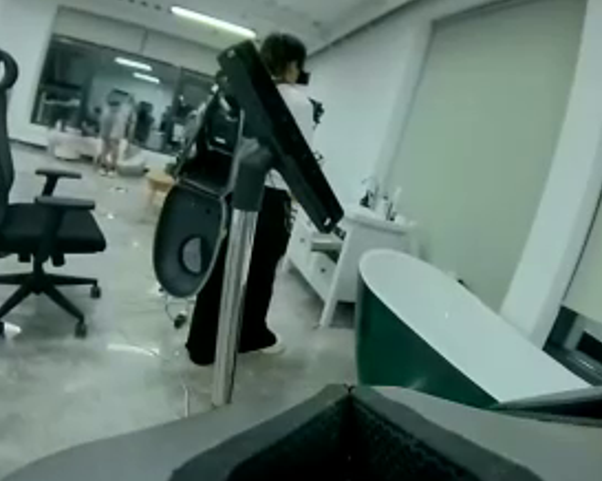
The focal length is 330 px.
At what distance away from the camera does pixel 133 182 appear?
4.651 m

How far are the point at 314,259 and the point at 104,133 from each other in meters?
4.263

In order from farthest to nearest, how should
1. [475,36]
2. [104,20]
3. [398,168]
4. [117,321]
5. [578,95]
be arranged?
[104,20]
[398,168]
[475,36]
[117,321]
[578,95]

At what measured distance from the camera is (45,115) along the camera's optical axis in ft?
14.629

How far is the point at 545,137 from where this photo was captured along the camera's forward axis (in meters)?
1.504

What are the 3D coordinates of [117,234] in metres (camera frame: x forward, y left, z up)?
(2.640, 1.520, 0.034)

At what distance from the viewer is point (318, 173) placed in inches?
17.16

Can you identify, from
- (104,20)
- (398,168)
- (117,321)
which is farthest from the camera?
(104,20)

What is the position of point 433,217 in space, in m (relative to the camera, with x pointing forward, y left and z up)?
(2.247, -0.941, 0.162)

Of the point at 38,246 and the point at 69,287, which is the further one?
the point at 69,287

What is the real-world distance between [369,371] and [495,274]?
39.94 inches

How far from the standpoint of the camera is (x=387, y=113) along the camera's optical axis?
8.944 feet

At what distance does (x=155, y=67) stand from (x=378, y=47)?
346.5cm

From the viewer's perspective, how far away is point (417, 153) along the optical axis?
249.6 centimetres

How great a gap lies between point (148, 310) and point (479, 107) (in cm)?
243.5

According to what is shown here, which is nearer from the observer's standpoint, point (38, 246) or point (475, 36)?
point (38, 246)

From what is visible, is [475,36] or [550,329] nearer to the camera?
[550,329]

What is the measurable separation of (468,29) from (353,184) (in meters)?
1.669

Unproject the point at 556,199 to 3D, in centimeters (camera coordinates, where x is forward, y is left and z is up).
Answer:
(126.4, -117.4, 17.9)

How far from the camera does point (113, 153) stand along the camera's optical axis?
4832 millimetres

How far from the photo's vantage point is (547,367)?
3.606ft

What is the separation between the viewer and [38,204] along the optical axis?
1.165 metres

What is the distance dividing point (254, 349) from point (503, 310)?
1274 millimetres
